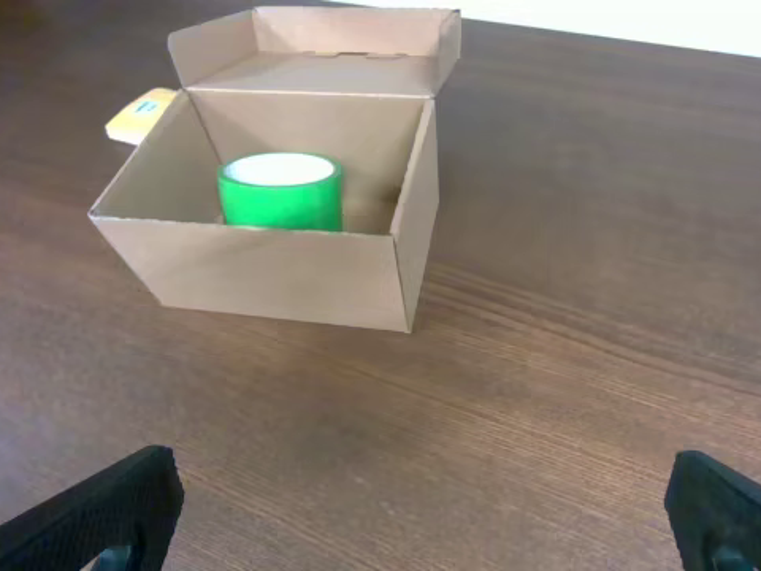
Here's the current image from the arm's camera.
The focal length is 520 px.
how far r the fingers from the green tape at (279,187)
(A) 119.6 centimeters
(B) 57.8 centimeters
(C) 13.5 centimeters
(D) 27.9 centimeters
(D)
